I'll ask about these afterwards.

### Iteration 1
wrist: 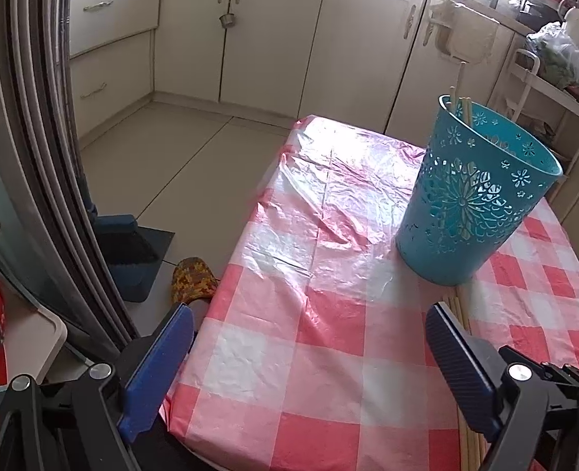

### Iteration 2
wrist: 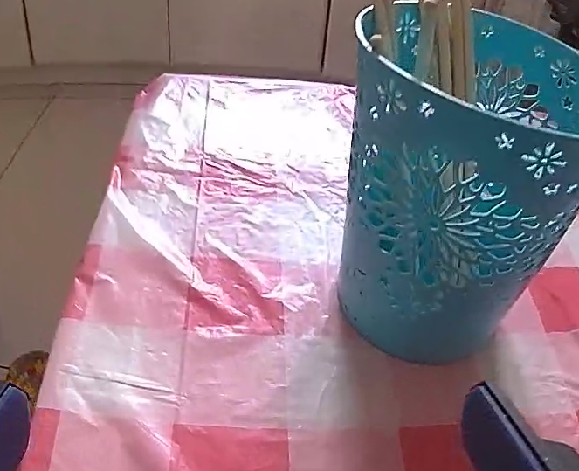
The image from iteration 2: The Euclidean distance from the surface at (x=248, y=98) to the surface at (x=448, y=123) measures 0.307 metres.
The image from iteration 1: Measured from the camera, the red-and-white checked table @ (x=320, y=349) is 0.230 metres away.
